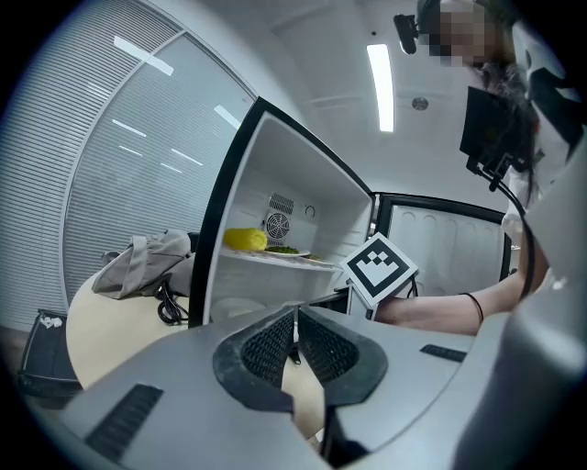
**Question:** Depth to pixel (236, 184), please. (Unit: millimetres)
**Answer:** 173 millimetres

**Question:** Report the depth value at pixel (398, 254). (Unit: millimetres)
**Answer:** 131 millimetres

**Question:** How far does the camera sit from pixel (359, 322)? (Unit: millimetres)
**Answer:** 71 millimetres

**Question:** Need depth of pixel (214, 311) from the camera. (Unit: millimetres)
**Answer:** 260 millimetres

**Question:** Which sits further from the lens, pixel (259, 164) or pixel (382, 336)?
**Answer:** Pixel (259, 164)

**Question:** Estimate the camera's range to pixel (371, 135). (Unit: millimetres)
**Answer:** 2185 millimetres

